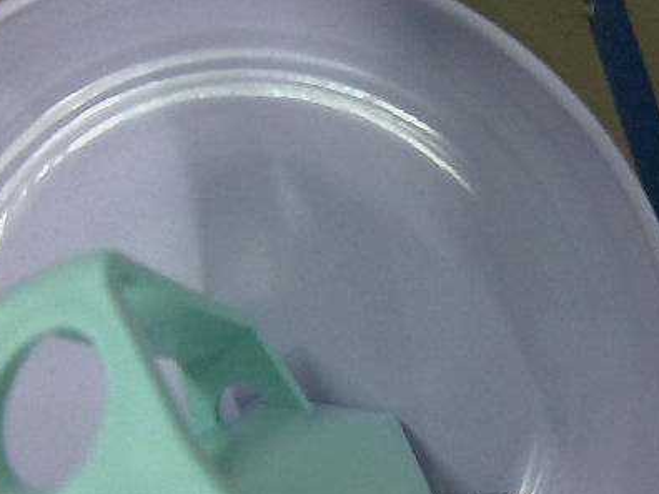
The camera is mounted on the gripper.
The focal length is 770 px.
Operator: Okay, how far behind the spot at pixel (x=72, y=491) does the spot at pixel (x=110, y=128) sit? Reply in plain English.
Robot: Around 3.4 inches deeper.
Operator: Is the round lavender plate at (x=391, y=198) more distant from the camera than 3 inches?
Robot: Yes.
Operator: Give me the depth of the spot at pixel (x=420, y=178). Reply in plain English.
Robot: I'd estimate 7.2 inches.
